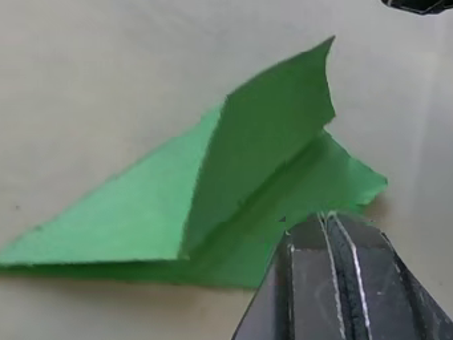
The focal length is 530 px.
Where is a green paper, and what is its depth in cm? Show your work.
Pixel: (222, 207)
Opposite edges: (154, 153), (245, 286)
Span in the image = √((245 − 154)² + (286 − 153)²) = 161 px
Actual span ≈ 5.3 cm
Depth = focal length × actual span / span in the image = 530 × 5.3 / 161 = 17.4 cm
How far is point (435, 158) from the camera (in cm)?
26.8
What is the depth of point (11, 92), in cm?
15.9
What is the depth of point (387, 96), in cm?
27.6
